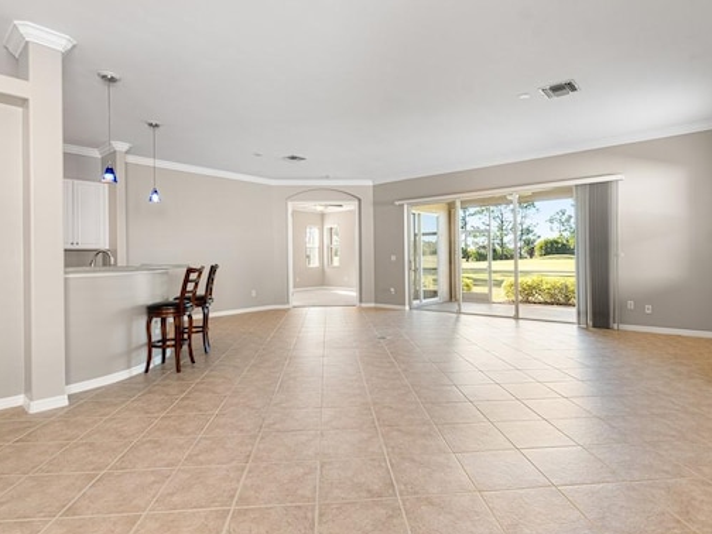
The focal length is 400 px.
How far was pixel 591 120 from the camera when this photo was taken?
16.8ft

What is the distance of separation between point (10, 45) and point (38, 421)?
116 inches

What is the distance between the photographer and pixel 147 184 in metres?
6.62

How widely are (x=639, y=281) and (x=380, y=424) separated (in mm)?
4984

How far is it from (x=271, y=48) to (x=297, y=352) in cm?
326

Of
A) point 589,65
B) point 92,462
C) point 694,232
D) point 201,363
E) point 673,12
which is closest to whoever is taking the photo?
point 92,462

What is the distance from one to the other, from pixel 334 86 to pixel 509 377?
3.32 meters

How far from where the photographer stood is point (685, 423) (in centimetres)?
270

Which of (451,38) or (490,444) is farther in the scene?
(451,38)

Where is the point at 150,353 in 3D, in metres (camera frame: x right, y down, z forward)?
(-2.09, 0.88, 4.03)

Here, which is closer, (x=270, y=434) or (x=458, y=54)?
(x=270, y=434)

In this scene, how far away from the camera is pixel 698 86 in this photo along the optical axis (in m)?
4.08

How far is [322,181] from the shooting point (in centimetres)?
866

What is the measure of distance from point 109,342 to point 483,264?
6.69 metres

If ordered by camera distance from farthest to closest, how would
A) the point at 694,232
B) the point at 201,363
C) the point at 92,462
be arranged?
the point at 694,232, the point at 201,363, the point at 92,462

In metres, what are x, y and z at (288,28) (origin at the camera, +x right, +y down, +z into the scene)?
(-0.51, -1.81, 2.96)

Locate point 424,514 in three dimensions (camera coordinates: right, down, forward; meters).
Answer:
(0.30, 1.10, 1.79)

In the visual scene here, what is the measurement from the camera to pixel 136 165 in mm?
6441

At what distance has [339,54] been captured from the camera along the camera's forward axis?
334 cm

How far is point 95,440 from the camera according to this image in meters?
2.55

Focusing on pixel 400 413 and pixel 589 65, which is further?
pixel 589 65

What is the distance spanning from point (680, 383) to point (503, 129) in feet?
11.7

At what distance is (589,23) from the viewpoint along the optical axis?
9.63 ft
